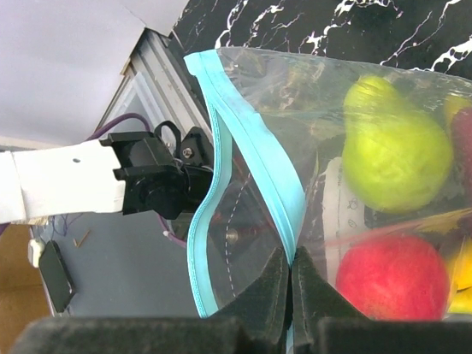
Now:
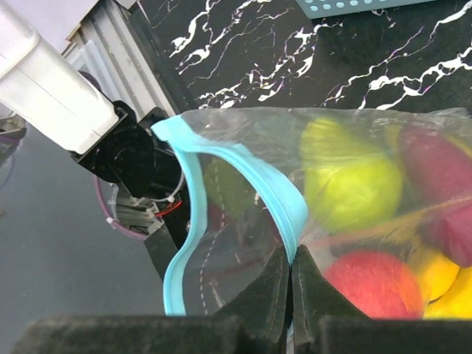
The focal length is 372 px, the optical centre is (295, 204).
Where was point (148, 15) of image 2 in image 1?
[181, 41]
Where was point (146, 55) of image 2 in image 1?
[184, 78]
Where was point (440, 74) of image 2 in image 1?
[453, 60]
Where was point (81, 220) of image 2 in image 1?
[146, 233]
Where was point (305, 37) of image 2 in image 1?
[316, 40]
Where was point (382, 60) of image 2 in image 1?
[392, 53]
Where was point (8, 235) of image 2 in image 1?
[95, 249]
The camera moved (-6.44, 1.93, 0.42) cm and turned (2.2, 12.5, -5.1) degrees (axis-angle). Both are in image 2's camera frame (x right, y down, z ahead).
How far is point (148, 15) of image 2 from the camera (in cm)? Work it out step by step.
Same point in image 1: (181, 41)
Lens distortion: small
Without the rotation = (181, 41) rotated by (-2.2, -12.5, 5.1) degrees = (104, 30)
Shift in x = 104 - 148 = -44 px
Pixels from centre = 104 - 295 = -191 px
Depth = (focal length · move right - pixels from centre · move ahead) / shift = (372 · (-6.44) - (-191) · 0.42) / (-44) = (-2395.68 - (-80.22)) / (-44) = -2315.46 / (-44) = 52.6 cm
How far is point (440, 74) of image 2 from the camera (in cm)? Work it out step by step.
Same point in image 1: (453, 60)
Lens distortion: small
Without the rotation = (453, 60) rotated by (-2.2, -12.5, 5.1) degrees = (373, 95)
Shift in x = 373 - 440 = -67 px
Pixels from centre = 373 - 295 = 78 px
Depth = (focal length · move right - pixels from centre · move ahead) / shift = (372 · (-6.44) - 78 · 0.42) / (-67) = (-2395.68 - 32.76) / (-67) = -2428.44 / (-67) = 36.2 cm
